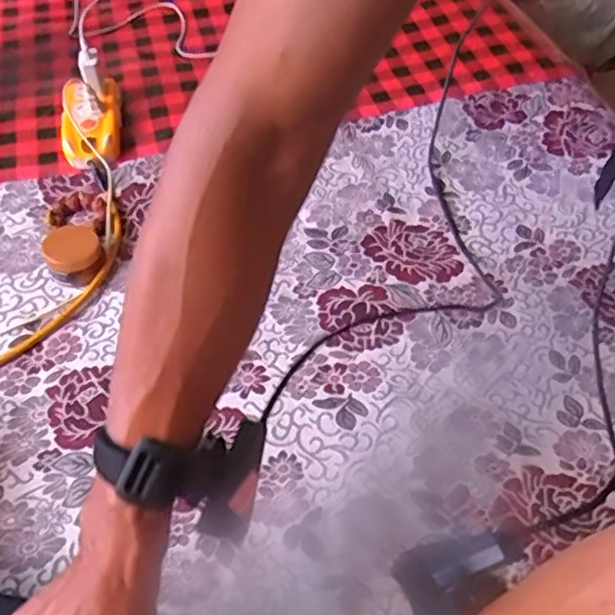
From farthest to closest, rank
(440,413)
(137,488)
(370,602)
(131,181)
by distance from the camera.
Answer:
(131,181) → (440,413) → (370,602) → (137,488)

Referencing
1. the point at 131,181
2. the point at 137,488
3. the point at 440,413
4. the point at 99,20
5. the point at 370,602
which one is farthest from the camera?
the point at 99,20

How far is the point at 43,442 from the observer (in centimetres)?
58.6

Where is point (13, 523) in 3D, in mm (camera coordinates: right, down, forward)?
(-250, 184, 542)

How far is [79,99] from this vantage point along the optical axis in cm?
82.3

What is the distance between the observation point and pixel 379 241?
2.374 ft

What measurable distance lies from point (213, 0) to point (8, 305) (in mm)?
631

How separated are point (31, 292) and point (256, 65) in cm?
49.3

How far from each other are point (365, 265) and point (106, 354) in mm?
288

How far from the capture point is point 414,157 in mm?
804

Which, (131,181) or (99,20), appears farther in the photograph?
(99,20)

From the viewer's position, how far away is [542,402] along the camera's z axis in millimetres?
606

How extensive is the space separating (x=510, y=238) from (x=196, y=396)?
50.5 cm

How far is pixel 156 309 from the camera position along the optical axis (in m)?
0.32

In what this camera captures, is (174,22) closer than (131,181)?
No

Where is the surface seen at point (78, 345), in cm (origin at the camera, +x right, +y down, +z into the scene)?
(-23.2, 3.9, 64.3)

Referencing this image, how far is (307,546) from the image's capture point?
52.3cm

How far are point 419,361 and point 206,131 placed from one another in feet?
1.28

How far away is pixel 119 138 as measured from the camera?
81.6 cm

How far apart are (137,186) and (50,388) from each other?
0.901ft

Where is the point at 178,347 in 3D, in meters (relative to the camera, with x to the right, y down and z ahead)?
(-0.066, 0.020, 0.323)

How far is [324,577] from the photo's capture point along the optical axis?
51.2 cm

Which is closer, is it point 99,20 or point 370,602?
point 370,602
